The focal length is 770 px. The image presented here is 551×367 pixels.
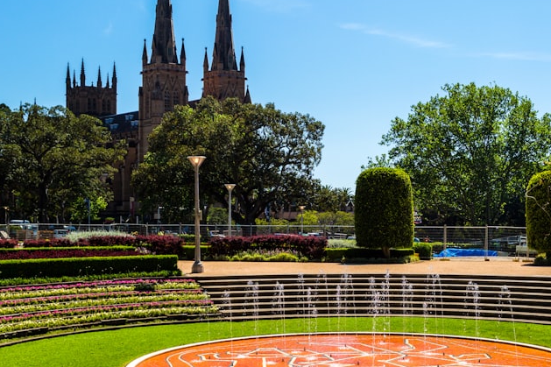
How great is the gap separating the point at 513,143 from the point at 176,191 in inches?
1094

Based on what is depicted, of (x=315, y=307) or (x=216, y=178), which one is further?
(x=216, y=178)

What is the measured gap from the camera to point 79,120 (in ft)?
257

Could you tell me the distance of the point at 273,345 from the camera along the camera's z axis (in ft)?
59.5

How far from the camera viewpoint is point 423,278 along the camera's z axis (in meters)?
25.8

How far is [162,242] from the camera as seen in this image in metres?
35.3

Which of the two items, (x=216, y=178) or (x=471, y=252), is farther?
(x=216, y=178)

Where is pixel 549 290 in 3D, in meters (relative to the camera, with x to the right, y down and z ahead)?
(8.43, 3.29, 23.24)

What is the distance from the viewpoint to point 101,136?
265ft

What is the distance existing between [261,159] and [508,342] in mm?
49350

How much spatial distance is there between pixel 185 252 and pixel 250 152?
3103 cm

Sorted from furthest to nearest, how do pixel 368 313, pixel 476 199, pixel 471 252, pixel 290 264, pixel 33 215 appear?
pixel 33 215 > pixel 476 199 > pixel 471 252 > pixel 290 264 > pixel 368 313

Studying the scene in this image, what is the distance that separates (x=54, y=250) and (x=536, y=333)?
17348 mm

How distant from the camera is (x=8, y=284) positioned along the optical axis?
24.1 m

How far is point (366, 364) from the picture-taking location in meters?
15.6

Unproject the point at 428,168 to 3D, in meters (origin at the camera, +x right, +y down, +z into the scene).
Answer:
(11.46, -1.11, 57.02)

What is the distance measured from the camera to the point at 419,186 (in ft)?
187

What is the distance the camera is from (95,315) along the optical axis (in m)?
21.4

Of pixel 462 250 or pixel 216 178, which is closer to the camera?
pixel 462 250

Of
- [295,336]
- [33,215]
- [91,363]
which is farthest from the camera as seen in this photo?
[33,215]

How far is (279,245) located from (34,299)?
14.1 m

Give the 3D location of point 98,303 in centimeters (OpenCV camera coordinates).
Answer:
(-515, 350, 2274)

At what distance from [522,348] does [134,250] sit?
53.8ft
